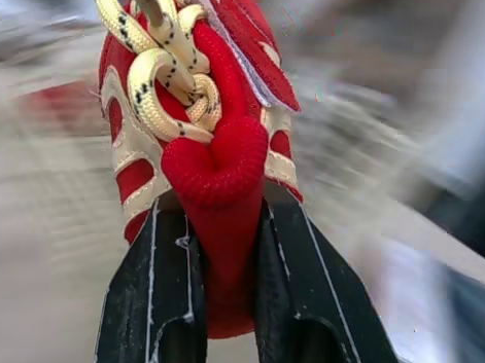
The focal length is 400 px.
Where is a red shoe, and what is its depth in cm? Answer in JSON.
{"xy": [216, 177], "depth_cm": 6.6}
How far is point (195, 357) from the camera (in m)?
0.060
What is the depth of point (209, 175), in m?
0.067
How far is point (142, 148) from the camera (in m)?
0.098
